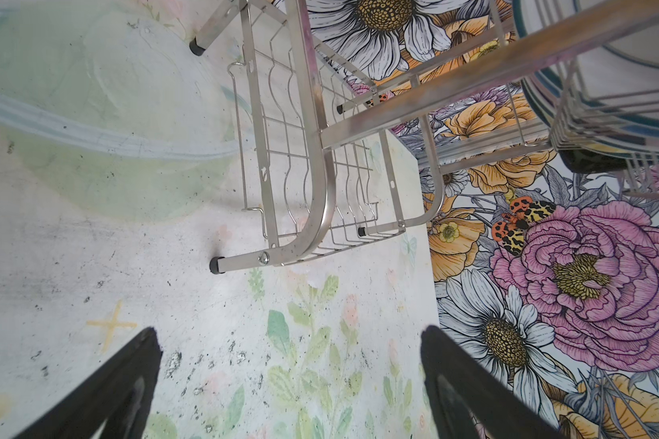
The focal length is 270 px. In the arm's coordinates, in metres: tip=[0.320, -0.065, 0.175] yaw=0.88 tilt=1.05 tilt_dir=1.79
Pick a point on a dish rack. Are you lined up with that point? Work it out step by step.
Dish rack: pixel (318, 208)
Spot straight below the gripper: (129, 308)
Error right in the picture ≈ 0.062 m
Error up in the picture ≈ 0.062 m
Picture right, in the arm's axes = (cos(yaw), sin(yaw)) = (cos(0.88), sin(0.88)) = (0.637, 0.771)
Picture up, in the arm's axes = (-sin(yaw), cos(yaw)) = (-0.771, 0.637)
Move = error right × picture right + error up × picture up = 0.062 × (0.637, 0.771) + 0.062 × (-0.771, 0.637) = (-0.008, 0.087) m
New position = tip + move = (0.320, -0.065) + (-0.008, 0.087) = (0.312, 0.022) m
Distance to move = √((-0.008)² + 0.087²) = 0.087 m
Lined up (within 0.02 m)? 0.087 ≥ 0.02, so no
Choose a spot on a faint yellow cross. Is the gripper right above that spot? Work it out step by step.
Faint yellow cross: pixel (111, 325)
Spot straight below the gripper: (129, 308)
Error right in the picture ≈ -0.010 m
Error up in the picture ≈ -0.010 m
Picture right, in the arm's axes = (cos(yaw), sin(yaw)) = (cos(0.88), sin(0.88)) = (0.637, 0.771)
Picture up, in the arm's axes = (-sin(yaw), cos(yaw)) = (-0.771, 0.637)
Move = error right × picture right + error up × picture up = -0.010 × (0.637, 0.771) + (-0.010) × (-0.771, 0.637) = (0.001, -0.014) m
New position = tip + move = (0.320, -0.065) + (0.001, -0.014) = (0.321, -0.079) m
Distance to move = √(0.001² + (-0.014)²) = 0.014 m
Lined up (within 0.02 m)? 0.014 < 0.02, so yes
